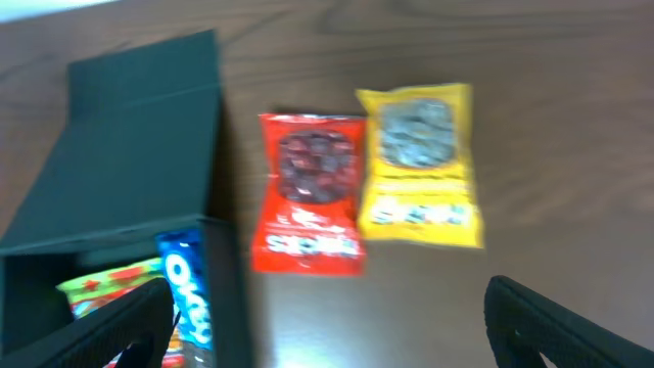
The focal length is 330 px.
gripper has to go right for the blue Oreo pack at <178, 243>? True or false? false
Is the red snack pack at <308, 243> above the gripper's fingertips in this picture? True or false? true
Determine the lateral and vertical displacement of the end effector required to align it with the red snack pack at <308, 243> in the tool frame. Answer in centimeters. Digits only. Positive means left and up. [+1.7, -12.1]
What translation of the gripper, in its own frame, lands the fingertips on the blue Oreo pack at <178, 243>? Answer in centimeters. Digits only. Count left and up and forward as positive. [+14.3, -11.7, +19.5]
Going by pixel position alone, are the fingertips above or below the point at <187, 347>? above
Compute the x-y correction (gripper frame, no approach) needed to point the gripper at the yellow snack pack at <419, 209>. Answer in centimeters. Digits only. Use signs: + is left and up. [-9.1, -8.6]
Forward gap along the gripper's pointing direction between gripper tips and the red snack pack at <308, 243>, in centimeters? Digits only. 20.3
